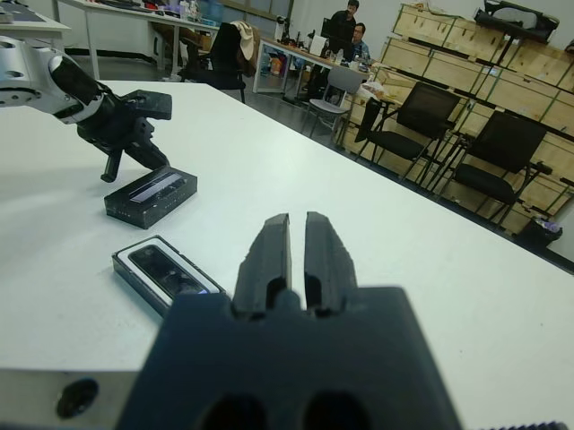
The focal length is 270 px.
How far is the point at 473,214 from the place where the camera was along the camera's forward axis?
94.27 inches

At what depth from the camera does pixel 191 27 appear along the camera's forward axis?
2680 millimetres

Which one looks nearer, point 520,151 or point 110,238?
point 110,238

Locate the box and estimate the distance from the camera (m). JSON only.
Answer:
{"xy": [167, 272], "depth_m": 0.251}

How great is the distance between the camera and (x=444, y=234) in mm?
505

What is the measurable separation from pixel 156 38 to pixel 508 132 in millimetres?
4353

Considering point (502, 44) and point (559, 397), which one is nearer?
point (559, 397)

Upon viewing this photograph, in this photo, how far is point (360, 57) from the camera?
332.7cm

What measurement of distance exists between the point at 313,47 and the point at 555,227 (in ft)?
10.583

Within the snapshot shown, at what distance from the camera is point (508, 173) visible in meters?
2.210

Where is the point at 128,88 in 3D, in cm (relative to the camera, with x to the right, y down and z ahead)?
(-43.4, -36.7, 68.4)

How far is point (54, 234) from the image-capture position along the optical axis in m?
0.274

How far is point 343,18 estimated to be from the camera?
3272 millimetres

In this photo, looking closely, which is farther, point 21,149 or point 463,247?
point 463,247

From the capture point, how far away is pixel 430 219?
0.538 meters

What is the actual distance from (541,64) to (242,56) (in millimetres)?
2398

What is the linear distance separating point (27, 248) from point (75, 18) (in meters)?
4.222

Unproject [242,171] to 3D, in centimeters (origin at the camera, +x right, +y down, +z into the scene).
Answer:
(-9.9, -10.8, 49.2)

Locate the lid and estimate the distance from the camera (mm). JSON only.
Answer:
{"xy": [152, 194], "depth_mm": 329}
